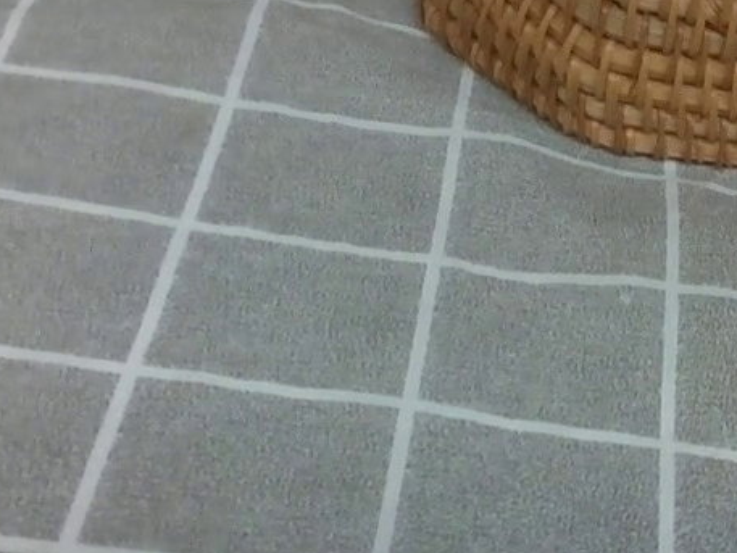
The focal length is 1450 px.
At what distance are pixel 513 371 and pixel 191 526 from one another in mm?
67

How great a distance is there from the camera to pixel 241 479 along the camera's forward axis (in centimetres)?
25.3

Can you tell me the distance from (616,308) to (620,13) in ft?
0.206

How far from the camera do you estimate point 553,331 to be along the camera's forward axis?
0.930 ft

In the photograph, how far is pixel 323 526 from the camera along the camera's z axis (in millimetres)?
246

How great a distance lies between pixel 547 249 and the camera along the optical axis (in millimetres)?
301

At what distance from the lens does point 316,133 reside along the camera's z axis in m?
0.321

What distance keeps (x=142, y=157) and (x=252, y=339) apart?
55 millimetres

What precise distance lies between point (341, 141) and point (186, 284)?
0.054 meters

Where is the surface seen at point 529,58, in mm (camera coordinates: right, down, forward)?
(36, -49, 326)

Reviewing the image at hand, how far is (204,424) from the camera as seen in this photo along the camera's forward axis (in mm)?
261

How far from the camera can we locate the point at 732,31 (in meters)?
0.300

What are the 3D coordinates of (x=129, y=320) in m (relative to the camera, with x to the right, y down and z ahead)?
(-0.043, 0.008, 0.278)

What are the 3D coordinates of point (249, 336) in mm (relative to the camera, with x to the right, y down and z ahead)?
(-22, 11, 277)

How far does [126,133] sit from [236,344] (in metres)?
0.063

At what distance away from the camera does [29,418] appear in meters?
0.260

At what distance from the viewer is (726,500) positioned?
0.838 feet
